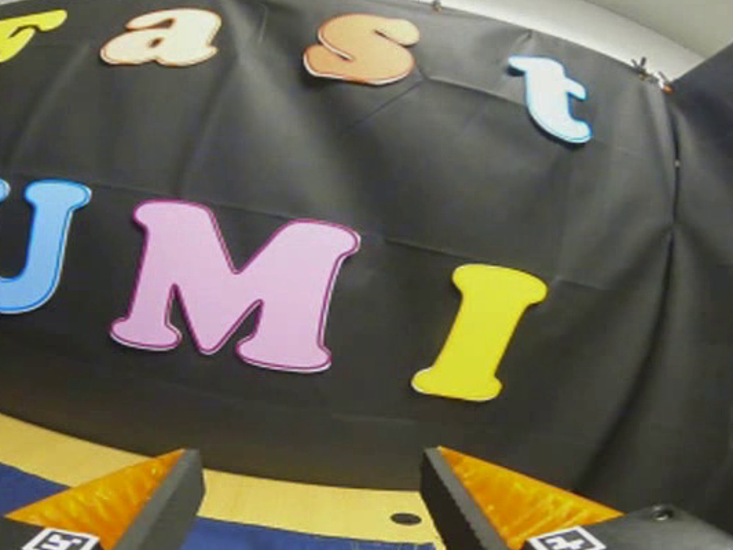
- the spot at 44,267 observed depth: 0.579 m
- which farther the spot at 442,305 or the spot at 73,538: the spot at 442,305
- camera range to the spot at 19,312: 0.570 m
- nearer item, the spot at 293,128 vs the spot at 627,387: the spot at 293,128
